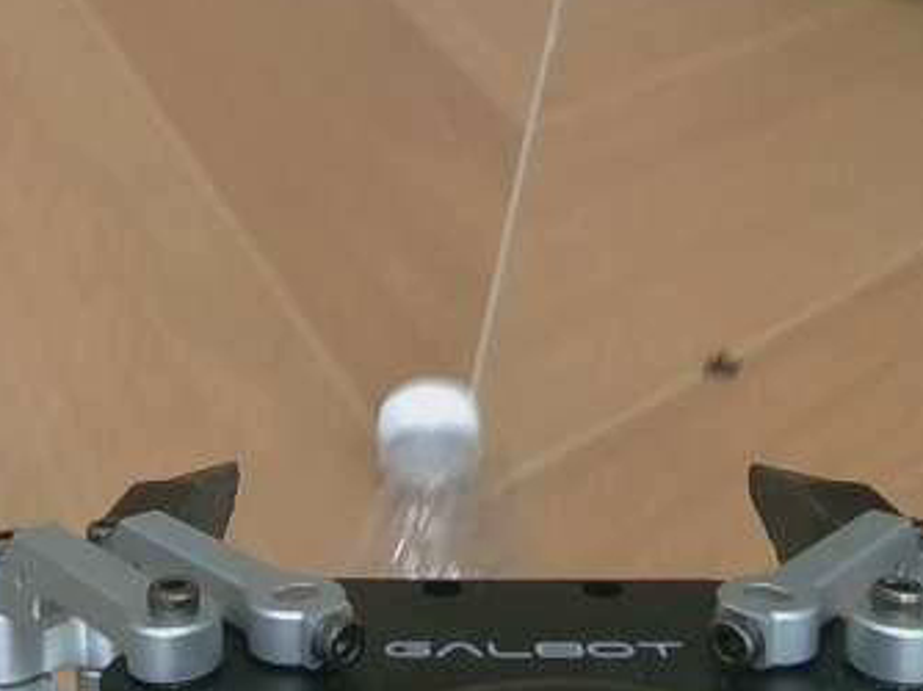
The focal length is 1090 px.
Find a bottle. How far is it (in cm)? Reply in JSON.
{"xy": [429, 421], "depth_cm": 32.3}
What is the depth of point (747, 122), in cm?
50.1
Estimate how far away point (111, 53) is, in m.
0.480
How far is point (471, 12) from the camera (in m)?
0.532
